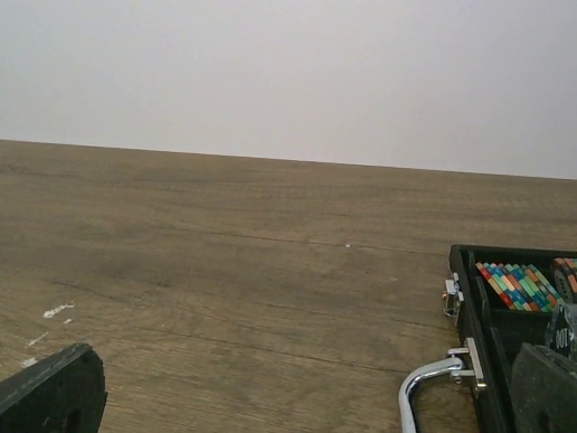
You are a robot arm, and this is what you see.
The distance from the camera to the spot at pixel (421, 393) is 241 millimetres.
Taking depth into account, the spot at pixel (166, 294) and the spot at pixel (291, 346) are 106 millimetres apart.
A straight line from the spot at pixel (421, 393) to the spot at pixel (381, 403) would be 23 millimetres long.
The photo places the spot at pixel (40, 73) at a depth of 554 millimetres.
Relative to the camera, the spot at pixel (388, 49) sits at a depth of 440 millimetres.
The spot at pixel (381, 403) sits 238 millimetres from the camera.
The actual distance between the spot at pixel (386, 212) and the spot at pixel (40, 73) is close to 464 millimetres.
